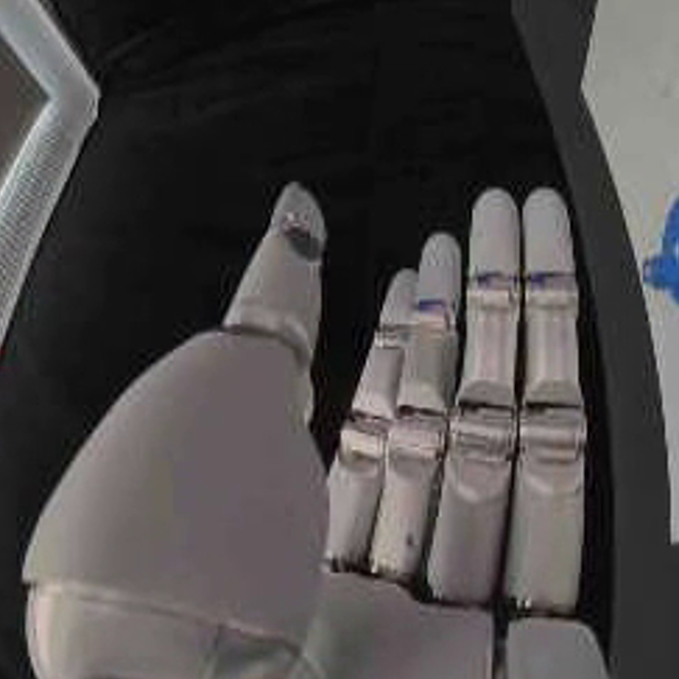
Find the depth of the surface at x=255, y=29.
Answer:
129.7 cm.
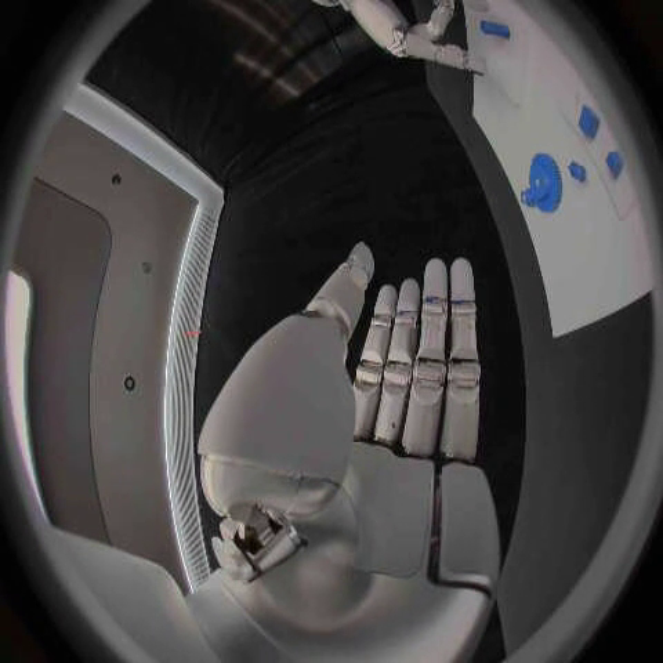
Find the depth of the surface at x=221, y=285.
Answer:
127.1 cm.
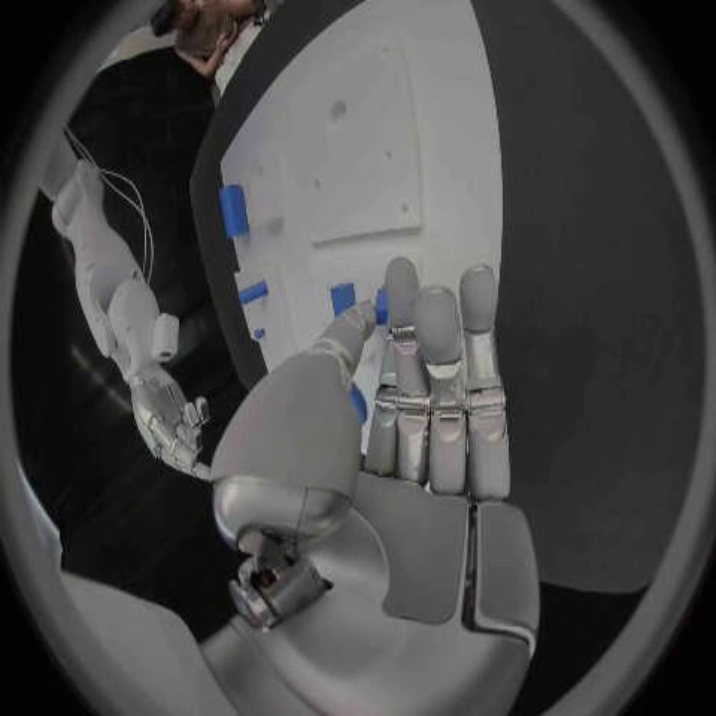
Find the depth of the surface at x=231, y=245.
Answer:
29.9 cm.
